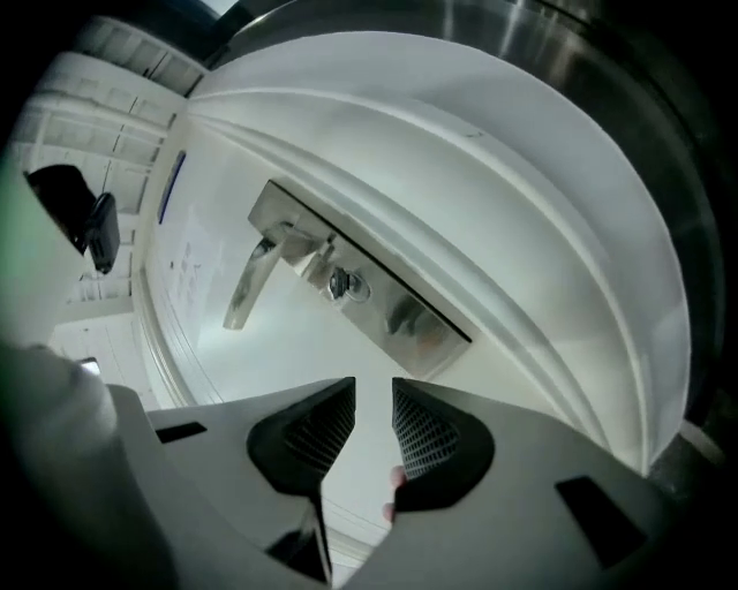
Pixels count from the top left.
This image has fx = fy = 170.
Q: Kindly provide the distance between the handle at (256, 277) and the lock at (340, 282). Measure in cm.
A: 8.7 centimeters
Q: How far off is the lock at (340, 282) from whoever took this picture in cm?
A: 17.8 centimeters
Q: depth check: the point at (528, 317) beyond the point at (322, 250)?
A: no
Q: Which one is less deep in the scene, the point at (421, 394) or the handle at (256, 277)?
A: the point at (421, 394)
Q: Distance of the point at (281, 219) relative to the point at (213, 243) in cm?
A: 19.8 centimeters
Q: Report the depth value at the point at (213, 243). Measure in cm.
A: 25.8 centimeters
